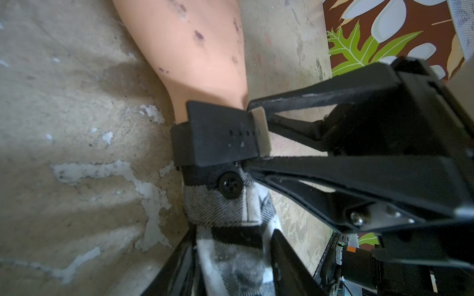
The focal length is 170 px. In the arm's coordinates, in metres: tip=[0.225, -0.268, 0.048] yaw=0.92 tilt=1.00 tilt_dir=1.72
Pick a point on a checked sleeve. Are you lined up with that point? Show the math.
Checked sleeve: at (225, 210)
Where the gripper would land if lowered straight down: (235, 239)
Error right in the picture ~ -0.016 m
Error up in the picture ~ 0.018 m
Picture right, in the arm's axes = (cos(yaw), sin(yaw)) = (cos(0.92), sin(0.92)) = (0.606, 0.796)
Picture up, in the arm's axes = (-sin(yaw), cos(yaw)) = (-0.796, 0.606)
Move = error right * picture right + error up * picture up = -0.016 * (0.606, 0.796) + 0.018 * (-0.796, 0.606) = (-0.024, -0.002) m
Target = tip + move = (0.225, -0.268) + (-0.024, -0.002) = (0.201, -0.270) m
Distance to move = sqrt((-0.024)**2 + (-0.002)**2) = 0.024 m
Lined up (within 0.02 m)? 0.024 >= 0.02, so no
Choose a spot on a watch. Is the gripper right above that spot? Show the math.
Watch: at (218, 138)
Where the gripper would land if lowered straight down: (235, 239)
Error right in the picture ~ -0.024 m
Error up in the picture ~ 0.050 m
Picture right, in the arm's axes = (cos(yaw), sin(yaw)) = (cos(0.92), sin(0.92)) = (0.606, 0.796)
Picture up, in the arm's axes = (-sin(yaw), cos(yaw)) = (-0.796, 0.606)
Move = error right * picture right + error up * picture up = -0.024 * (0.606, 0.796) + 0.050 * (-0.796, 0.606) = (-0.054, 0.011) m
Target = tip + move = (0.225, -0.268) + (-0.054, 0.011) = (0.171, -0.257) m
Distance to move = sqrt((-0.054)**2 + 0.011**2) = 0.055 m
Lined up (within 0.02 m)? 0.055 >= 0.02, so no
